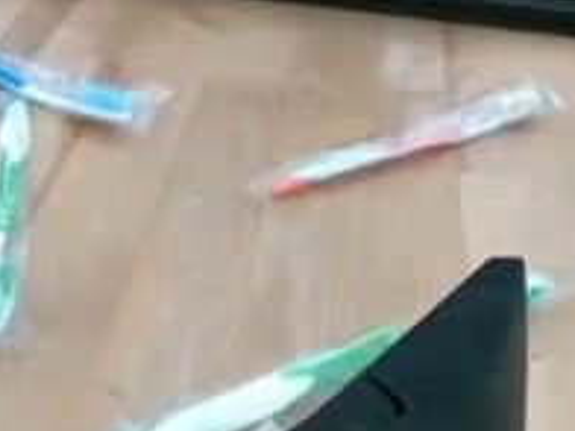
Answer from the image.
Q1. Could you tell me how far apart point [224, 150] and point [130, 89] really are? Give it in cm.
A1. Around 8.0 centimetres

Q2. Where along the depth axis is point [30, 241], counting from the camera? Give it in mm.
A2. Around 429 millimetres

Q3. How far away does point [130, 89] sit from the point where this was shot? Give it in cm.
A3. Around 54.7 centimetres

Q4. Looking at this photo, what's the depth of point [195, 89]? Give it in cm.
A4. Around 55.4 centimetres

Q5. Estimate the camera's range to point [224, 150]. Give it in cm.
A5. Around 50.0 centimetres

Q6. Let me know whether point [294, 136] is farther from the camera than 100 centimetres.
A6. No

